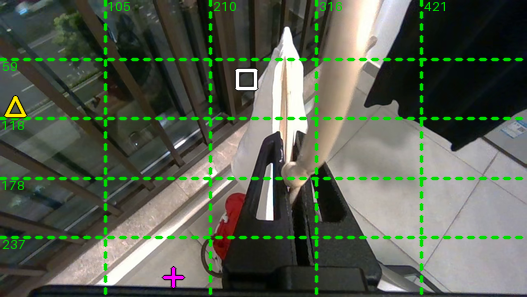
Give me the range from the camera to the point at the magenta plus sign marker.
By my estimate, the point at the magenta plus sign marker is 42.7 inches from the camera.
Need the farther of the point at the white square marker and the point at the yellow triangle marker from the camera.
Seen from the camera, of the point at the white square marker and the point at the yellow triangle marker the further one is the point at the white square marker.
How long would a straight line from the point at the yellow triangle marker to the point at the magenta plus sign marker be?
The segment joining the point at the yellow triangle marker and the point at the magenta plus sign marker has a length of 33.1 inches.
